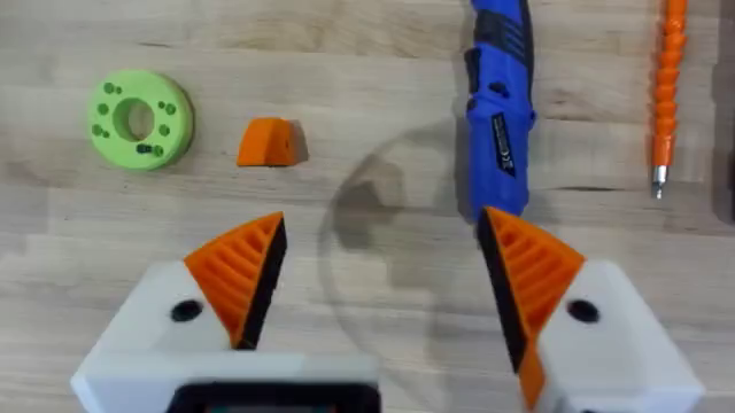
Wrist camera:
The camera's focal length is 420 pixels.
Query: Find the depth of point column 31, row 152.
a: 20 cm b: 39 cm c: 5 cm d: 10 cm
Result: b
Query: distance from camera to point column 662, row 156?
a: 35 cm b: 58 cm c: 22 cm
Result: a
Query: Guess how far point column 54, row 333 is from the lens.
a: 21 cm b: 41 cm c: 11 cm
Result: b
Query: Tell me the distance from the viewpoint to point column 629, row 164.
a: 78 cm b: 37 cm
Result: b
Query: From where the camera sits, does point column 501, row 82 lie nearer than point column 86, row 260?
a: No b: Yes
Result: b
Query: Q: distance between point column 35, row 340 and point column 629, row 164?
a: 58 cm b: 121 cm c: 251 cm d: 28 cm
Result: a
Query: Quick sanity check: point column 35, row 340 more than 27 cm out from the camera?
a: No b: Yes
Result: b
